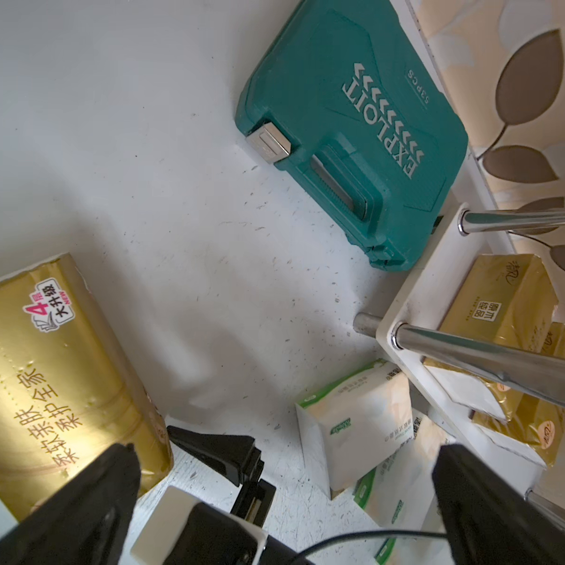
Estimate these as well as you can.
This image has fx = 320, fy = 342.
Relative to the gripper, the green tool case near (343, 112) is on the right.
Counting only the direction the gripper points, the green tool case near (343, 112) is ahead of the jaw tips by two hundred sixty-two millimetres.
